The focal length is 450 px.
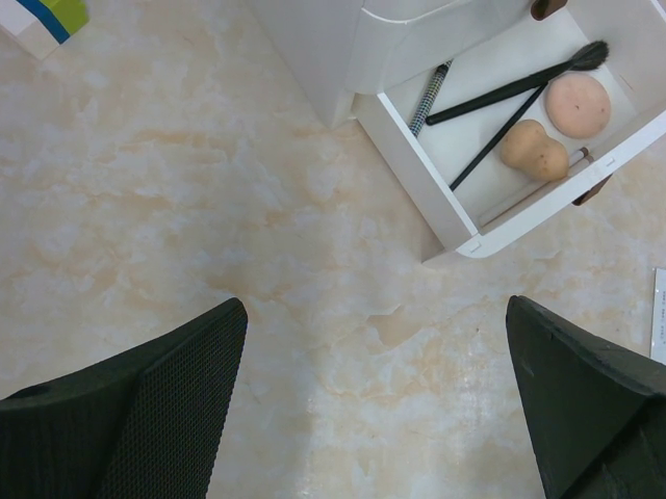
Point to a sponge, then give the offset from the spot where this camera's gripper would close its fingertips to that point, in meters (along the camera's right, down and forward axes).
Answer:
(536,151), offset (0.139, -0.093, 0.176)

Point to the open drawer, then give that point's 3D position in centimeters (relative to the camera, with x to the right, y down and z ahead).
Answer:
(593, 166), at (18.3, -5.8, 29.8)

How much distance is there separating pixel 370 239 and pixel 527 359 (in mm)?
235

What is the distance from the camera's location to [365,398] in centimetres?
33.7

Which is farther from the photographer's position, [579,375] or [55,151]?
[55,151]

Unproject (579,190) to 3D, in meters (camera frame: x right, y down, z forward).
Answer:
(0.170, -0.041, 0.295)

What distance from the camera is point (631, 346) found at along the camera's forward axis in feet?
1.191

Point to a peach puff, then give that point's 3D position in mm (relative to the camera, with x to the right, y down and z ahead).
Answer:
[578, 103], at (208, -124, 362)

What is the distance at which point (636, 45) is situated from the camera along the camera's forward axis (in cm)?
35.2

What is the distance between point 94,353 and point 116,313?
3.0 centimetres

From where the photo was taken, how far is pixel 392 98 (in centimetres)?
36.1

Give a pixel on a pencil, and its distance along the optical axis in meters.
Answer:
(430, 96), 0.359 meters

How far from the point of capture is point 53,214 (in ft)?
1.100

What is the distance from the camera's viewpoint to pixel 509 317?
143 millimetres

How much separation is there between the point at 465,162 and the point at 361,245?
0.363 ft

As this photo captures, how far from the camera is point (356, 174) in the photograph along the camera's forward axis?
36.0 cm

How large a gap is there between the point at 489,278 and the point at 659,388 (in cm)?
29.9

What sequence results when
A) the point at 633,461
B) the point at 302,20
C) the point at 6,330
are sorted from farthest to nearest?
the point at 6,330 → the point at 302,20 → the point at 633,461

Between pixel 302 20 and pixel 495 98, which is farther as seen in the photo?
pixel 495 98

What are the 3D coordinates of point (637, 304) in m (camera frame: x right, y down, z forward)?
(0.267, 0.048, 0.368)

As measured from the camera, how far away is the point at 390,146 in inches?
12.78
